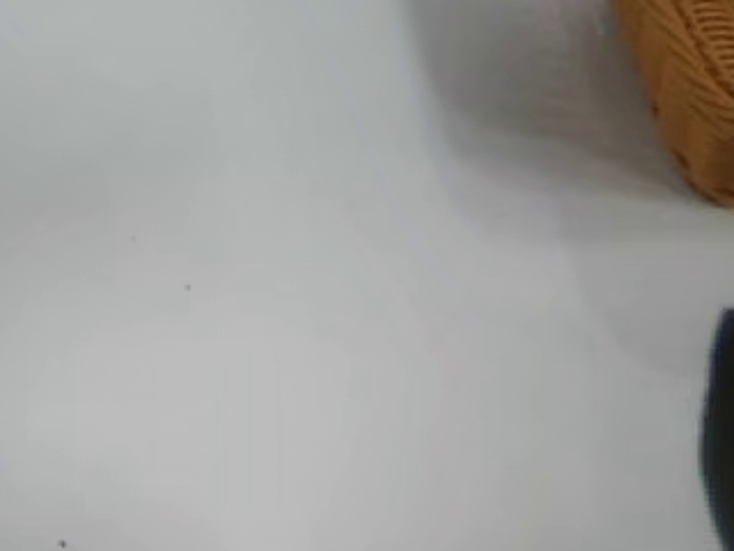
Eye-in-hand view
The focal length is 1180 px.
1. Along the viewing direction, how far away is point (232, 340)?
Approx. 40.4 cm
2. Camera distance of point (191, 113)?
Approx. 45.5 cm
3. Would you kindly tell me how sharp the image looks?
Rather soft and slightly blurry.
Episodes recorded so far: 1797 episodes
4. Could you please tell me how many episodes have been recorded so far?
1797 episodes
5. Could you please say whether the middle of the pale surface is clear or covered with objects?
The middle of the surface is clear.
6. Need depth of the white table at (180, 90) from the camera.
Approx. 46.1 cm
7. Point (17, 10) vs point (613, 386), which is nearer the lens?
Point (613, 386)
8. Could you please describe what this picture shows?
A mostly bare, pale surface is seen with part of a brown woven object in the top right corner and a dark, curved shape at the right edge.
